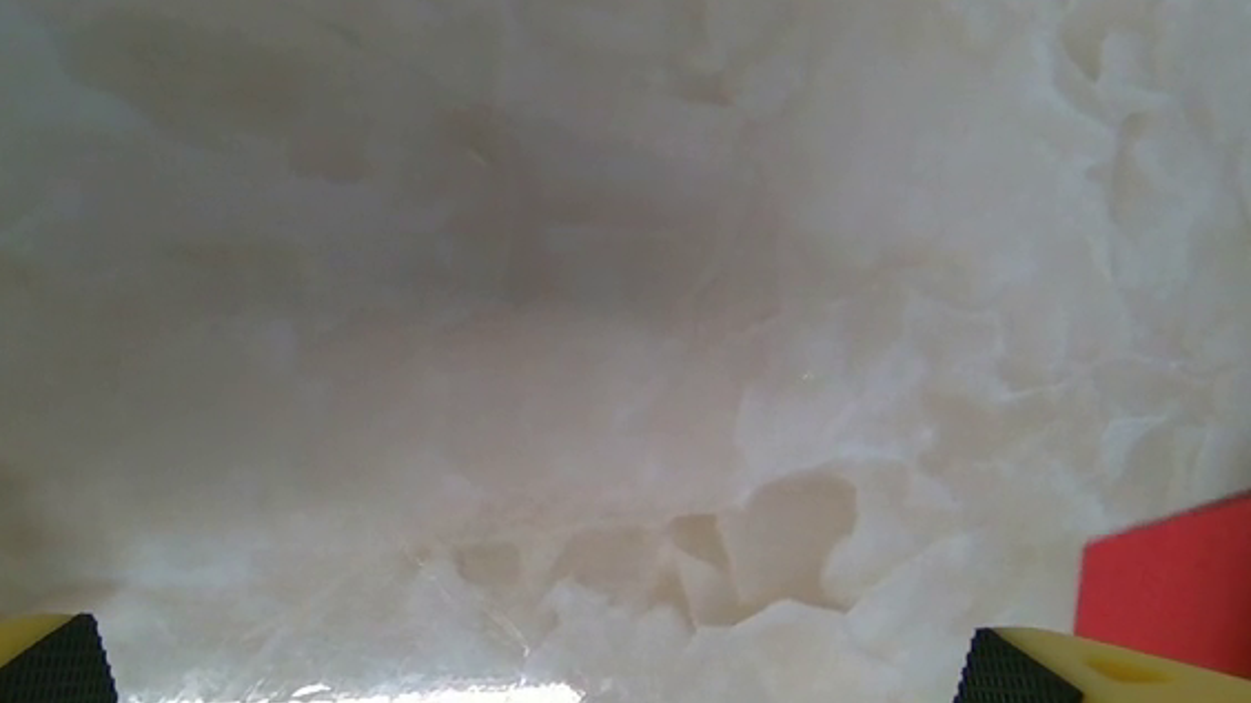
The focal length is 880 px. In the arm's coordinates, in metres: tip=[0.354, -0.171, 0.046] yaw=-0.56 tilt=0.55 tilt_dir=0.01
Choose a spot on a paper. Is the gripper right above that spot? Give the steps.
Paper: at (1167, 584)
Where the gripper would land: (428, 557)
Error right in the image ≈ 0.183 m
Error up in the image ≈ -0.040 m
Image right, in the arm's axes = (cos(yaw), sin(yaw)) = (cos(-0.56), sin(-0.56)) = (0.847, -0.531)
Image up, in the arm's axes = (-sin(yaw), cos(yaw)) = (0.531, 0.847)
Move = error right × image right + error up × image up = 0.183 × (0.847, -0.531) + (-0.040) × (0.531, 0.847) = (0.134, -0.131) m
Target = tip + move = (0.354, -0.171) + (0.134, -0.131) = (0.488, -0.302) m
Distance to move = √(0.134² + (-0.131)²) = 0.187 m
Lined up (within 0.02 m)? 0.187 ≥ 0.02, so no
